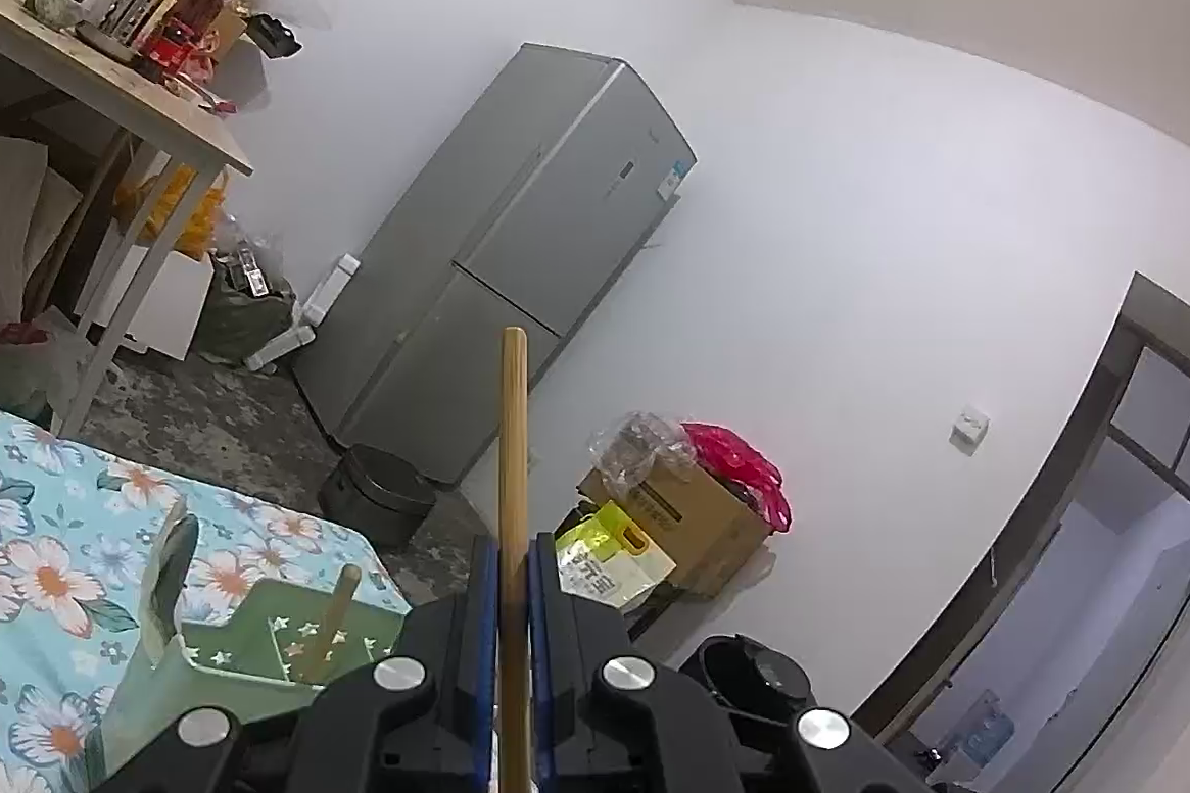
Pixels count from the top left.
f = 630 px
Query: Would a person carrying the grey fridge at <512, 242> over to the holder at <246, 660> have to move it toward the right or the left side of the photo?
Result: Left.
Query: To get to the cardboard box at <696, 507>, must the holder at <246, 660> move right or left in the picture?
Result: Right.
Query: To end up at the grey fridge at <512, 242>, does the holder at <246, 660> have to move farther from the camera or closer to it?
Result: Farther.
